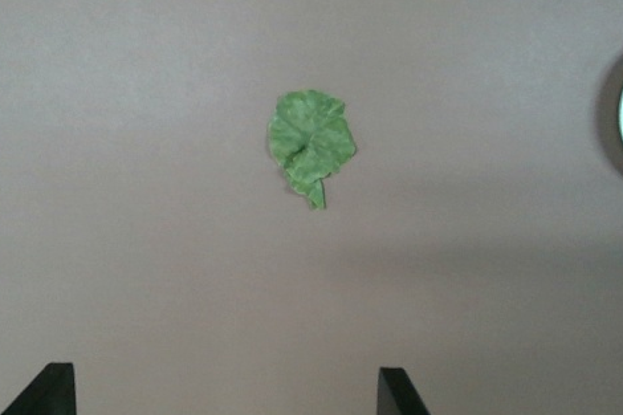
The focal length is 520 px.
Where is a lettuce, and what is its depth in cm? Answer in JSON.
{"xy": [312, 141], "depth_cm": 63.9}
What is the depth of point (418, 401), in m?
0.130
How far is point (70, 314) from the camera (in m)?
0.694
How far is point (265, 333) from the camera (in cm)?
68.3
